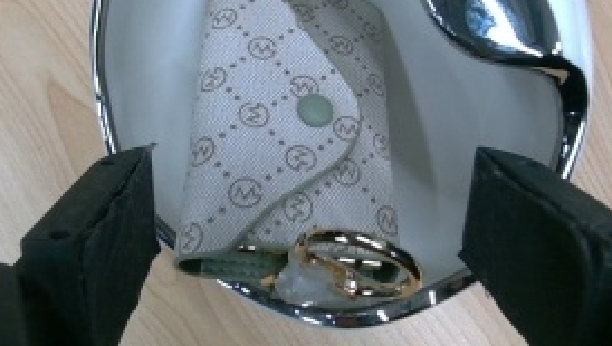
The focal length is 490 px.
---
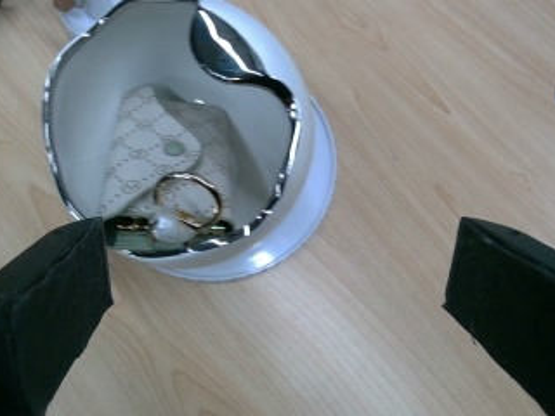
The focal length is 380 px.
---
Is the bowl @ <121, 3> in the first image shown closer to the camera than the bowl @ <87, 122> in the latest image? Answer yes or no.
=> Yes
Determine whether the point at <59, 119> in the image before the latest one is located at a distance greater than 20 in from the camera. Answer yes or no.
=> No
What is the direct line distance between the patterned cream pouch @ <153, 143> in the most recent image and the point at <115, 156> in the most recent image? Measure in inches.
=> Roughly 0.8 in
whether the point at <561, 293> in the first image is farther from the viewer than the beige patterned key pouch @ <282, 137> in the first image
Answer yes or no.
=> No
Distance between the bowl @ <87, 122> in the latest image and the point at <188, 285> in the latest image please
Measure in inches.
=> Roughly 4.5 in
